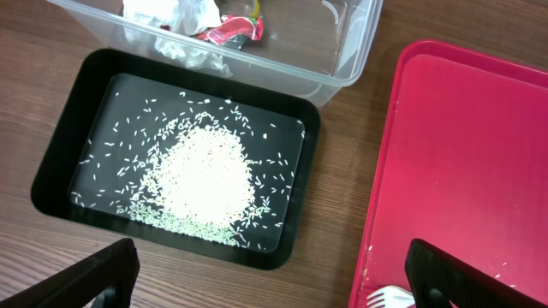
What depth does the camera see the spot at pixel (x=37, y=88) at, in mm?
336 mm.

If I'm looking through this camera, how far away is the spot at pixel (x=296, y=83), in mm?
279 mm.

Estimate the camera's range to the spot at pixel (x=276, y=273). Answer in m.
0.317 m.

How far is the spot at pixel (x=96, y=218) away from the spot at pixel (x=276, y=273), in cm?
21.4 cm.

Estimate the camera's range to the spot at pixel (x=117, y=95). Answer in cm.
33.9 cm.

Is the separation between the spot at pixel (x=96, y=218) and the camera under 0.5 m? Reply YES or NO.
YES.

